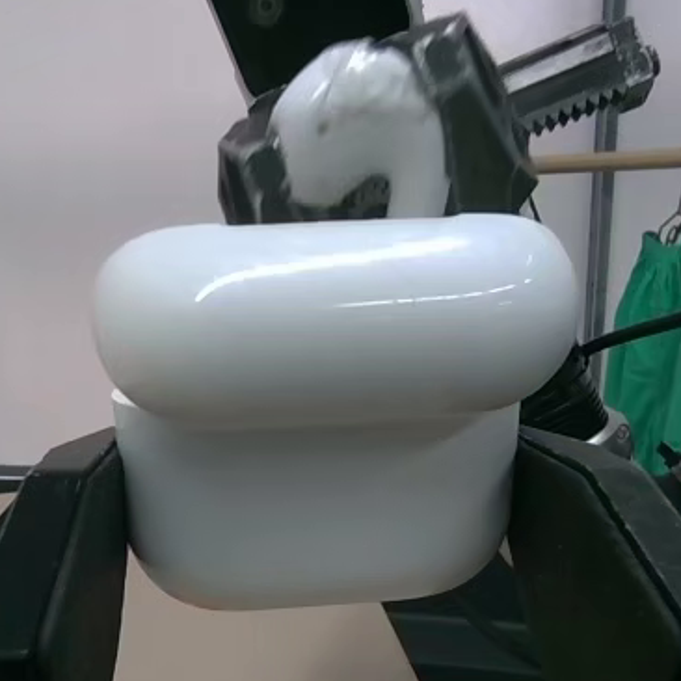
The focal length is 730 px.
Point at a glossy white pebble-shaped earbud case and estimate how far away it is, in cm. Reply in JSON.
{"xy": [320, 378], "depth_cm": 7.4}
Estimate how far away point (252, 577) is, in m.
0.092
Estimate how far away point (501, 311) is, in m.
0.072
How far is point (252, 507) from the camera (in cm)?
8.8
